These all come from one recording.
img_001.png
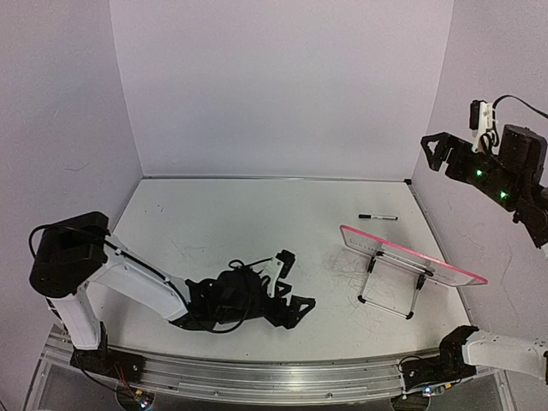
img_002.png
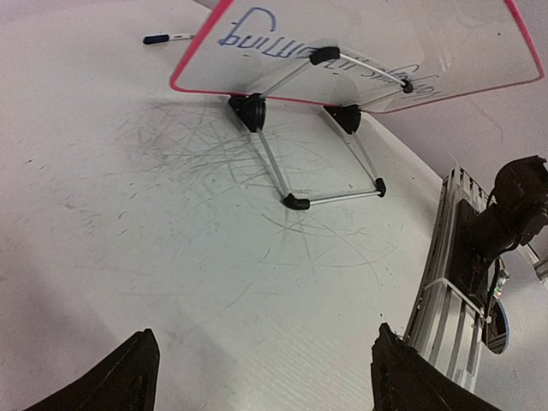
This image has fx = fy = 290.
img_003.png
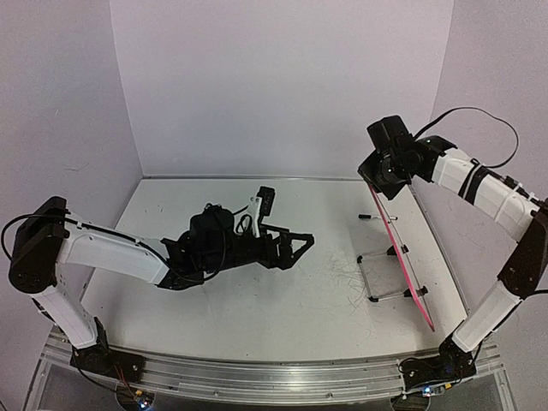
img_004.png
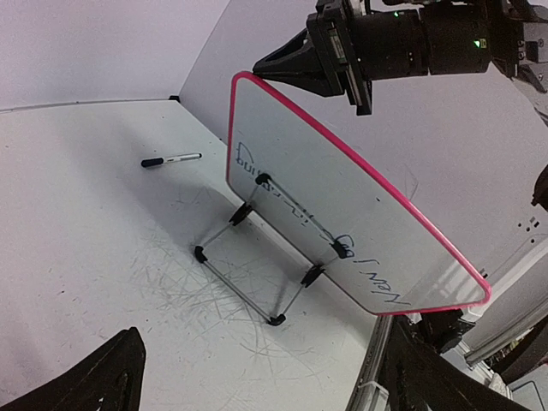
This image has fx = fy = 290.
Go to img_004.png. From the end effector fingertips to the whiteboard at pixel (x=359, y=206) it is 0.23 m.
